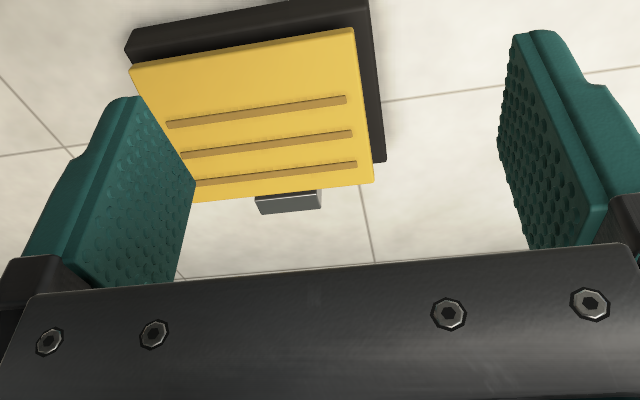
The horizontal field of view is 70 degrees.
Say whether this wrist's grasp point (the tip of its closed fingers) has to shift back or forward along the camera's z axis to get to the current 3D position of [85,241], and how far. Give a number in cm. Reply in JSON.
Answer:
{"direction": "back", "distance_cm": 3.5}

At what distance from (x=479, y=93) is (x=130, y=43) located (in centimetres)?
50.2

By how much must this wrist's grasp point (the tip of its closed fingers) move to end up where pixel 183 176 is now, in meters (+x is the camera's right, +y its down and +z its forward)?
(-0.045, 0.015, 0.013)

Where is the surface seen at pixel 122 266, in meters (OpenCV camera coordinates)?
(-0.045, 0.015, 0.105)

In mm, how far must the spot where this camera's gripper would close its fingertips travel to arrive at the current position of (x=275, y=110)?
460

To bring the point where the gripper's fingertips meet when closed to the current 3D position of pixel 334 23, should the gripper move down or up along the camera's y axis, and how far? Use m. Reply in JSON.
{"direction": "up", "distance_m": 0.192}

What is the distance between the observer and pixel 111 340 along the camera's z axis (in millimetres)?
69

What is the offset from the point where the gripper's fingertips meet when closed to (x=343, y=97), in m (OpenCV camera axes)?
(0.027, -0.103, 0.430)

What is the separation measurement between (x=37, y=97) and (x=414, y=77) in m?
0.586

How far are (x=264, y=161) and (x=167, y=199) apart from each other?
508mm

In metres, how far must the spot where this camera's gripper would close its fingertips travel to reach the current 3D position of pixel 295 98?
0.452

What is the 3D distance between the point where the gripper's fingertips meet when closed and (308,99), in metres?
0.451

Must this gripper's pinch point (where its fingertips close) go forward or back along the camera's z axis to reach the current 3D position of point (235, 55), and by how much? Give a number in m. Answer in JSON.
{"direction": "forward", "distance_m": 0.407}

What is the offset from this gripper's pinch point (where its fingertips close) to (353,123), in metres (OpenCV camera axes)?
(0.041, -0.076, 0.458)

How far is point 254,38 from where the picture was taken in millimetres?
571

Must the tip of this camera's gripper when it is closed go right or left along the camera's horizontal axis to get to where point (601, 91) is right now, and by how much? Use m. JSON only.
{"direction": "right", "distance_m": 0.053}

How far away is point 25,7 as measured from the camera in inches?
23.48

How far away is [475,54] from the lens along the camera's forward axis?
2.106 feet

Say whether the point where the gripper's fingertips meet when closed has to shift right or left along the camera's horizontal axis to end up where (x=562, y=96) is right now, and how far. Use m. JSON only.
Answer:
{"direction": "right", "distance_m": 0.046}

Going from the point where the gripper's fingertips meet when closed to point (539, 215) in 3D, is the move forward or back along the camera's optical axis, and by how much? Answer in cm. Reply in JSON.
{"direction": "back", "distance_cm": 2.7}
